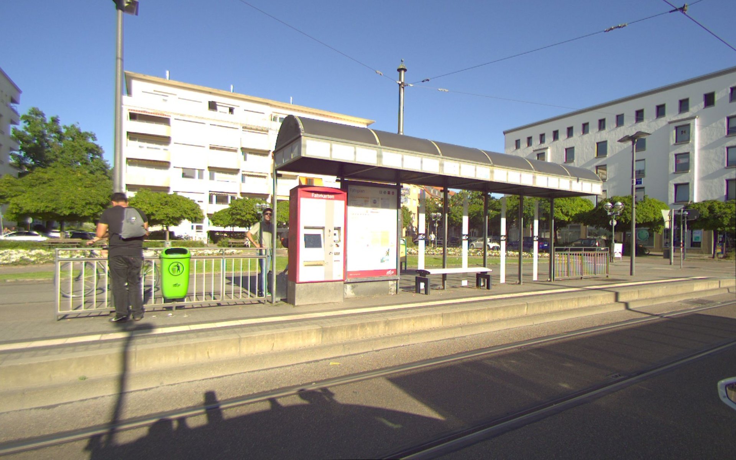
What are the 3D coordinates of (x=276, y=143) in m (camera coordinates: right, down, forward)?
(-1.55, -1.41, 6.21)

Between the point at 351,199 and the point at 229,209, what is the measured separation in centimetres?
2983

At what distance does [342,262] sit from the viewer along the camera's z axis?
6704mm

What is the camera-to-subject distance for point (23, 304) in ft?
20.2

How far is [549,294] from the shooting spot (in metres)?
7.38

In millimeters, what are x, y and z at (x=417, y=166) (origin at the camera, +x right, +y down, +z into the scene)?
(797, -1082, 6419)

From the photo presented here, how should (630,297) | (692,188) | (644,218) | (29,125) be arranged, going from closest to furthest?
(630,297)
(644,218)
(692,188)
(29,125)

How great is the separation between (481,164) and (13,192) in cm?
3234

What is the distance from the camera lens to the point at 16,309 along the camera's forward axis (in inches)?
228

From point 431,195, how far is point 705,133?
39970 millimetres

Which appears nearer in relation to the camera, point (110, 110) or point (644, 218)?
point (110, 110)

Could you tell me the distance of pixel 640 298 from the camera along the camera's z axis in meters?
8.57

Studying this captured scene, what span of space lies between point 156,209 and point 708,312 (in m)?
32.2

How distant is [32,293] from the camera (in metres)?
7.64

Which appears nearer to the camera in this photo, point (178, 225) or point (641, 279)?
point (641, 279)

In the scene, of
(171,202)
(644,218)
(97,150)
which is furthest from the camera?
(97,150)

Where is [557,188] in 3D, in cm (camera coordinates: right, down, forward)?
(441, -102, 892)

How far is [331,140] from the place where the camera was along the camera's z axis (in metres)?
5.63

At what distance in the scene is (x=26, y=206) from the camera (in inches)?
997

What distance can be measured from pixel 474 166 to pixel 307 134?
11.0 feet

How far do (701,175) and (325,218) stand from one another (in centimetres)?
4841

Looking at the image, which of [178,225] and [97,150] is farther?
[97,150]

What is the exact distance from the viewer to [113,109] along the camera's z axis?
17.8ft
